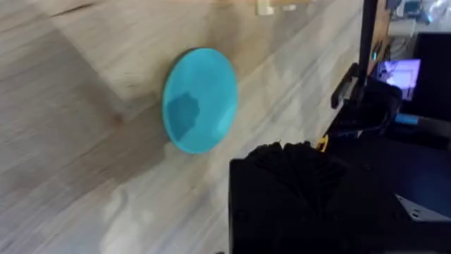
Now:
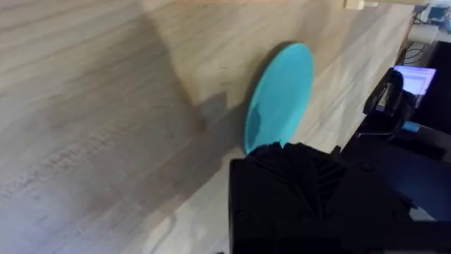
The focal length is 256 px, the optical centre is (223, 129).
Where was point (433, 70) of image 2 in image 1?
[418, 61]
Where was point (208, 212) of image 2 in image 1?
[149, 198]
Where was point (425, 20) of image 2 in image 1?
[402, 15]
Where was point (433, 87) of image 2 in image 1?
[422, 77]
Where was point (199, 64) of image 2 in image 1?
[100, 71]
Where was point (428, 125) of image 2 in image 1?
[427, 116]
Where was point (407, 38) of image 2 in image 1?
[387, 34]
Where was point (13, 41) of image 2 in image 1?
out of view
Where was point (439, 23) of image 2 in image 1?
[415, 16]
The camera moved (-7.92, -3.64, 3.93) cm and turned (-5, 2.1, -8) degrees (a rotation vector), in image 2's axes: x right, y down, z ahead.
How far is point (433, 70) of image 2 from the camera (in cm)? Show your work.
Same point in image 1: (418, 61)
Lens distortion: small
Corrected for the turn = (418, 61) rotated by (5, -2.1, 8) degrees = (417, 66)
Disparity in x = 417 - 433 = -16 px
Pixels from centre = 417 - 223 = 194 px
Depth = (focal length * move right - pixels from centre * move ahead) / disparity = (256 * (-7.92) - 194 * 3.93) / (-16) = (-2027.52 - 762.42) / (-16) = -2789.94 / (-16) = 174.4 cm
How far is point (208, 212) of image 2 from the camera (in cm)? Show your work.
Same point in image 1: (149, 198)
Lens distortion: small
Corrected for the turn = (149, 198) rotated by (5, -2.1, 8) degrees = (133, 164)
Disparity in x = 133 - 208 = -75 px
Pixels from centre = 133 - 223 = -90 px
Depth = (focal length * move right - pixels from centre * move ahead) / disparity = (256 * (-7.92) - (-90) * 3.93) / (-75) = (-2027.52 - (-353.7)) / (-75) = -1673.82 / (-75) = 22.3 cm
